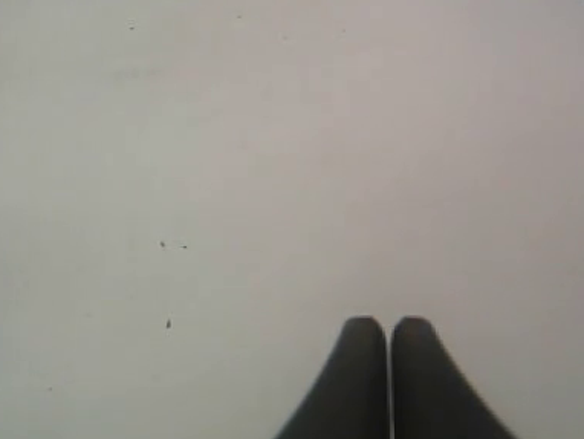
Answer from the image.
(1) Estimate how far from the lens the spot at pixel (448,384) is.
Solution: It's 9 centimeters away.
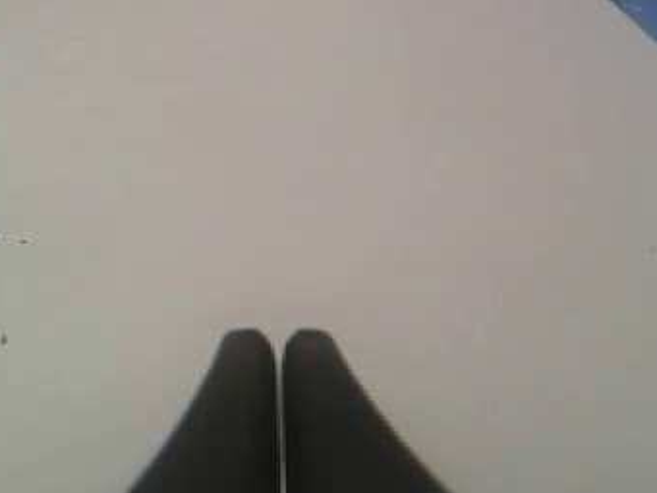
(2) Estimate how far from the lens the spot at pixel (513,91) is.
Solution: It's 48 centimeters away.
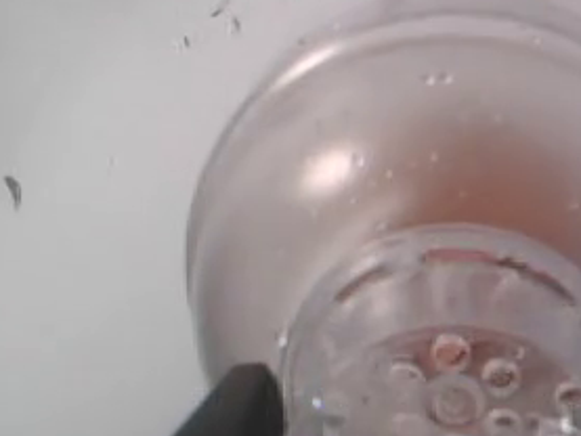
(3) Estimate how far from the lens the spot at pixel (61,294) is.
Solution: It's 40 centimeters away.
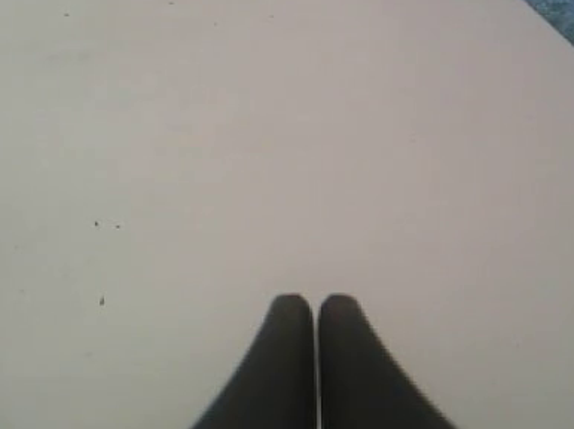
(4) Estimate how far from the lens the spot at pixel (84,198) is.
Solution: It's 43 centimeters away.
